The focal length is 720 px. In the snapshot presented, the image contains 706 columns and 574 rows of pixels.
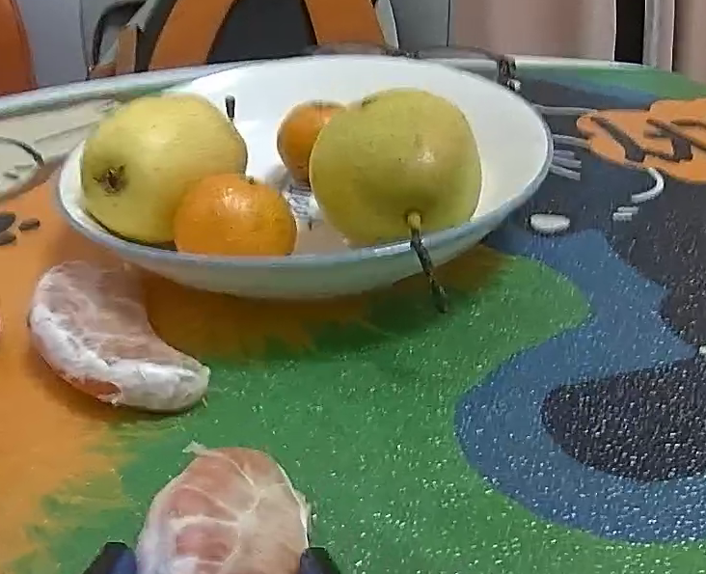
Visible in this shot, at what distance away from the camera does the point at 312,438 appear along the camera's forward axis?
0.690 ft

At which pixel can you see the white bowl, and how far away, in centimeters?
(521, 177), 26.4 centimeters

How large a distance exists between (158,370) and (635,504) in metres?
0.146

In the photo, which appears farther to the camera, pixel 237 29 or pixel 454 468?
pixel 237 29

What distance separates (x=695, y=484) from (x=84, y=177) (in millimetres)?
237

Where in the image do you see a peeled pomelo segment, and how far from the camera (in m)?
[116,341], 0.226 m

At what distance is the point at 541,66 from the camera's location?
48.6 centimetres

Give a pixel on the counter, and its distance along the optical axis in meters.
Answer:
[627, 573], 0.166 meters

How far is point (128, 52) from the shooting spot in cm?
75.1

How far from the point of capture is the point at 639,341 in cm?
24.1

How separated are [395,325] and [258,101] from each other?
0.171 m

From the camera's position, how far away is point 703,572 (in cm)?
16.4

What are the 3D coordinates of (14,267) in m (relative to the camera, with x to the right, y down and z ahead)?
(-0.154, -0.012, 0.305)

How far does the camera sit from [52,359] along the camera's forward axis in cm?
22.2

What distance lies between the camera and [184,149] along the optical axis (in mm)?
260

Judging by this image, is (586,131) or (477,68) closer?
(586,131)

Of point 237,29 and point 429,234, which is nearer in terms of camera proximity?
point 429,234

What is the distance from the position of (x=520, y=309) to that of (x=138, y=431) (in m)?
0.140

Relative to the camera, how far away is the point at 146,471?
20.1cm

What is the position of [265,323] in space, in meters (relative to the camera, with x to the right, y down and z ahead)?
(-0.031, 0.013, 0.257)
